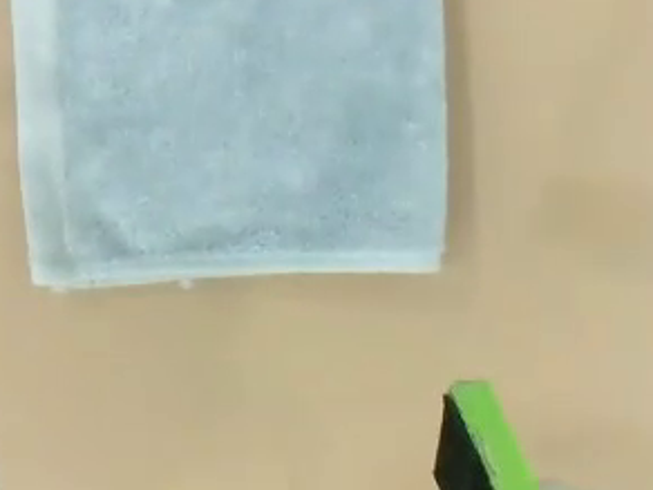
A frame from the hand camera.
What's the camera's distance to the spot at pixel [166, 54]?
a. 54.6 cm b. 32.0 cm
b
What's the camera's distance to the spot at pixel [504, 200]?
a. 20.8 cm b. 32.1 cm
b
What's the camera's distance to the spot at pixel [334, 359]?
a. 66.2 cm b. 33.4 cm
b
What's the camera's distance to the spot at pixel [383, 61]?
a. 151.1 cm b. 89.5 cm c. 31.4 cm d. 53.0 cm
c
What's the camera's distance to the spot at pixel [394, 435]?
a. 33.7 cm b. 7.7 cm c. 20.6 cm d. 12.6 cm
a
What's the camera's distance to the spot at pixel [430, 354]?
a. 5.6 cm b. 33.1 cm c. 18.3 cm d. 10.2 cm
b
